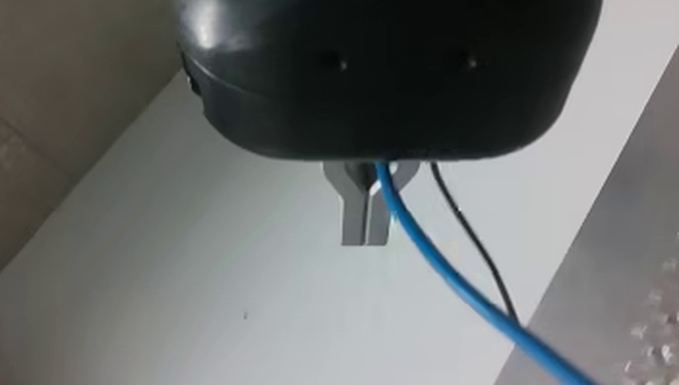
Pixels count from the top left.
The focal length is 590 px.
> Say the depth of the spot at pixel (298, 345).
121.9 centimeters.
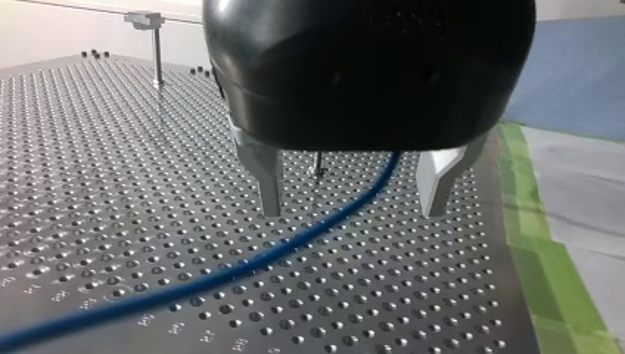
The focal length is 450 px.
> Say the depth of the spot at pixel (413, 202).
45.2 centimeters.
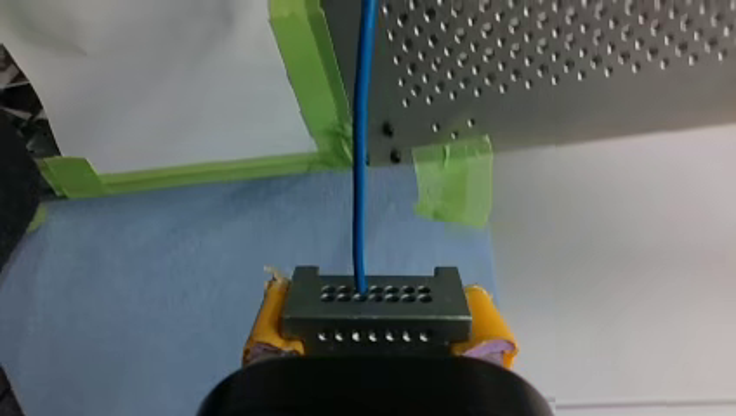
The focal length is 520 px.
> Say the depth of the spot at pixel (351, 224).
63.6 centimeters.
